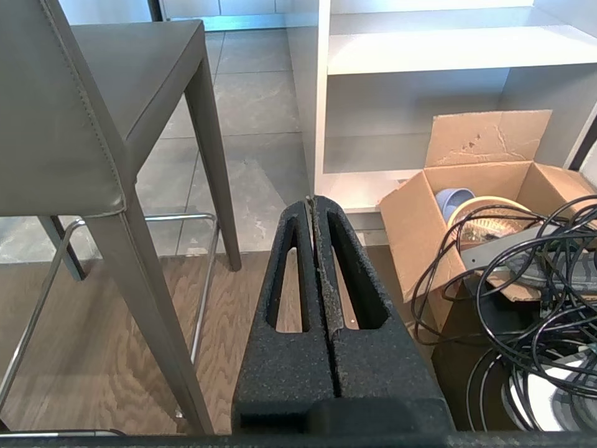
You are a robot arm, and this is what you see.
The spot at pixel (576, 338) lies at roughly 0.53 metres from the camera.
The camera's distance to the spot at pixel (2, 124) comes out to 0.27 metres.
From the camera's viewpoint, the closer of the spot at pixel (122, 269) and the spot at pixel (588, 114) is the spot at pixel (122, 269).
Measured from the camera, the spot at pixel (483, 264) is 0.72 metres away.
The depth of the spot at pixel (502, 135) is 0.84 metres.
